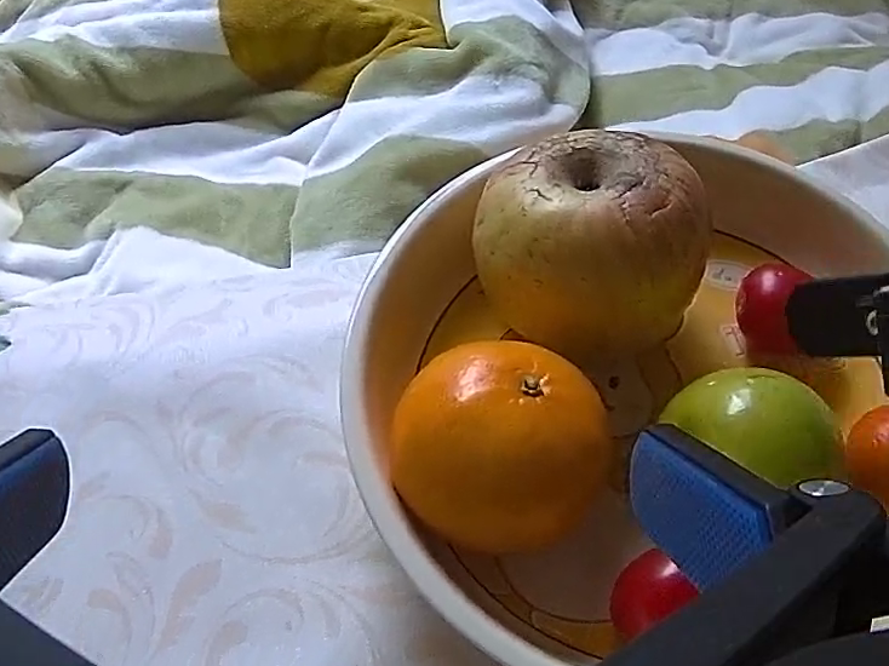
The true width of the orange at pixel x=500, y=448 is 5.5 centimeters.
